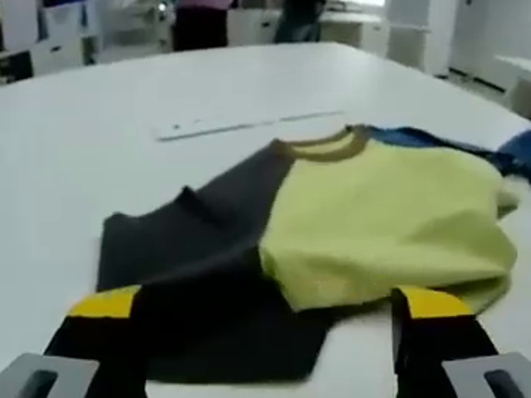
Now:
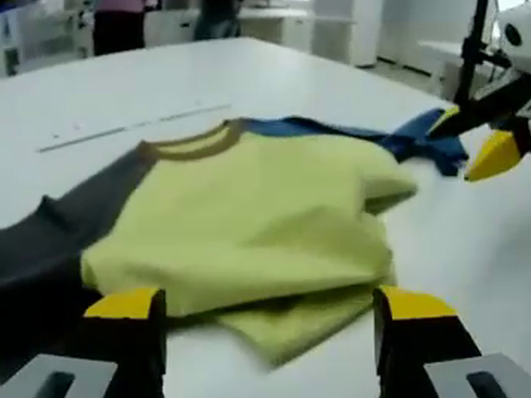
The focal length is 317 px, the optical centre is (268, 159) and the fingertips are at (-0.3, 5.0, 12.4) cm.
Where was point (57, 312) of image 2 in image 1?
[237, 303]
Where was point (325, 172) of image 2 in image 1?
[464, 182]
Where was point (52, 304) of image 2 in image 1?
[231, 296]
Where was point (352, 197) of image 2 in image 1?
[492, 206]
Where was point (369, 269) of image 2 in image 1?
[501, 266]
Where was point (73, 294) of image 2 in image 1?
[251, 284]
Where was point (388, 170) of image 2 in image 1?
[499, 184]
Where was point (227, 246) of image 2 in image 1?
[386, 242]
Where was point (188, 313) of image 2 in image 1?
[365, 301]
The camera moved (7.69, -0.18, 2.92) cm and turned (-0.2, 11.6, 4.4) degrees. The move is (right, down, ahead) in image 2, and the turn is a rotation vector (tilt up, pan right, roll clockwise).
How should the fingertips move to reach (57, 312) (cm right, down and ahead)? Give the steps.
Same point in image 1: (237, 303)
Lens distortion: too large to triangulate
Estimated depth: about 14.1 cm
Right of the camera: about -12.6 cm
Down from the camera: about 9.1 cm
Offset = (right, down, depth) - fingertips = (-12.6, 9.1, 14.1) - (-0.3, 5.0, 12.4) = (-12.3, 4.1, 1.7) cm
Would closing now pinch that exact spot? no
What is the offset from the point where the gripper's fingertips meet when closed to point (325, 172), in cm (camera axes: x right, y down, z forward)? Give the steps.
Same point in image 1: (464, 182)
Lens distortion: too large to triangulate
Estimated depth: about 23.0 cm
Right of the camera = (x - centre x) * depth / focal length = (325 - 268) * 23.0 / 317 = 4.1 cm
Down from the camera = (y - centre y) * depth / focal length = (172 - 159) * 23.0 / 317 = 0.9 cm
Offset = (right, down, depth) - fingertips = (4.1, 0.9, 23.0) - (-0.3, 5.0, 12.4) = (4.4, -4.1, 10.6) cm
Would closing now pinch that exact spot? no
